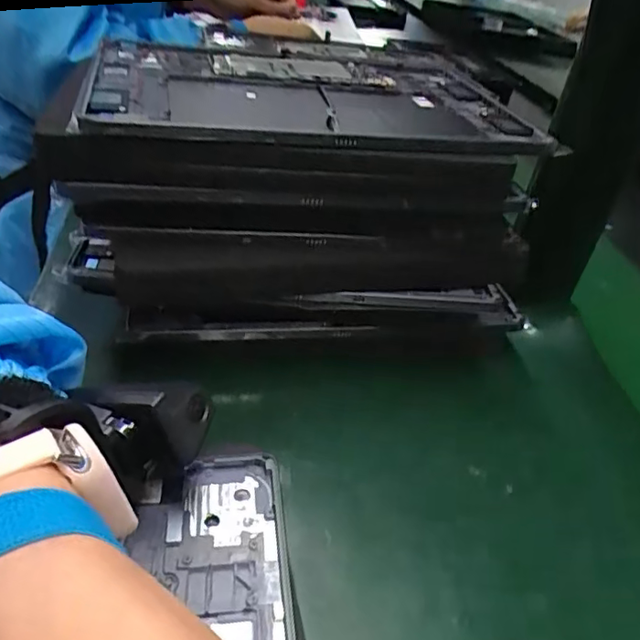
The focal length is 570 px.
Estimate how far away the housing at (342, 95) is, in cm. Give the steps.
Edges: (74, 108), (541, 130)
Physical span ≈ 29.5 cm
Span in the image = √((541 - 74)² + (130 - 108)²) = 468 px
Distance = focal length · physical span / span in the image = 570 · 29.5 / 468 = 35.9 cm
